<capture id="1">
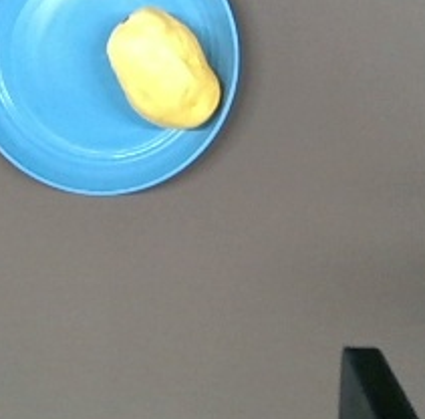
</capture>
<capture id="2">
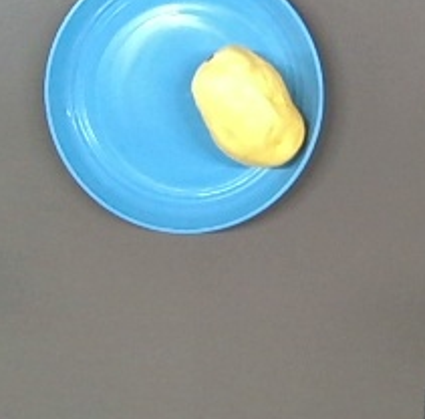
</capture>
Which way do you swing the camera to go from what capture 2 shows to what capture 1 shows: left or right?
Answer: Right.
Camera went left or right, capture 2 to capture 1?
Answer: Right.
